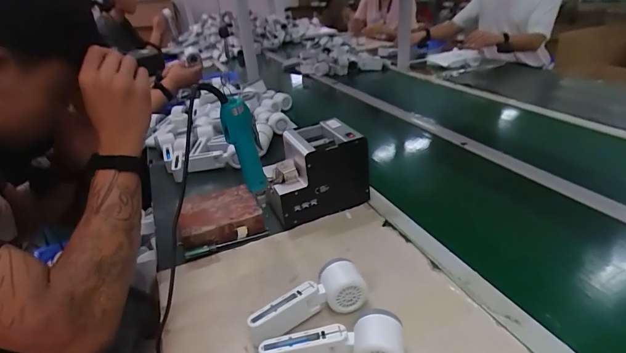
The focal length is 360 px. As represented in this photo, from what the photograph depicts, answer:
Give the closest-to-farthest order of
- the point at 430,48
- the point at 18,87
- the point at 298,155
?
1. the point at 18,87
2. the point at 298,155
3. the point at 430,48

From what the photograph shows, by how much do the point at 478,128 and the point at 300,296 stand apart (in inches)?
58.72

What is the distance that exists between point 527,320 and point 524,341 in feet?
0.107

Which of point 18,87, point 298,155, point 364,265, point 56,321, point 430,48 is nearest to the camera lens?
point 56,321

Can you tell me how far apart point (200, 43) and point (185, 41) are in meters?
0.076

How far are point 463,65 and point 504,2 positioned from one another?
0.378 m

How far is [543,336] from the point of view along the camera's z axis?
44.2 centimetres

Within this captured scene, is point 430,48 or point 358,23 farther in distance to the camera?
point 358,23

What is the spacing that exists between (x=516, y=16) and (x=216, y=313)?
1661mm

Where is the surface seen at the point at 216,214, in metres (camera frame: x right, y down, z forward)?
(-0.178, 0.070, 0.673)

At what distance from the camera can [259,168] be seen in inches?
23.25

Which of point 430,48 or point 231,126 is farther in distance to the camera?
point 430,48

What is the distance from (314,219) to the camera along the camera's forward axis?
681 millimetres

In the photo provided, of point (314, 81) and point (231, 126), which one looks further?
point (314, 81)

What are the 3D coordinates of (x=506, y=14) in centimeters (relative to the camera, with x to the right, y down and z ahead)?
(82.5, -69.1, 155.6)

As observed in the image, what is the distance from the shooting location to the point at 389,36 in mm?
2114

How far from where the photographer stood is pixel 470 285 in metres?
0.518

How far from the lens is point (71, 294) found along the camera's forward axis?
0.410 m

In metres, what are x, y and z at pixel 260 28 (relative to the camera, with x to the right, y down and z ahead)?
(-0.262, -0.742, 1.831)

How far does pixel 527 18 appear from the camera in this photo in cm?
147.4

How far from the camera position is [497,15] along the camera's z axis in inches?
62.04

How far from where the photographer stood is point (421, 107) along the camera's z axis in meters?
1.711

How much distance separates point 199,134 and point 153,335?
491 mm
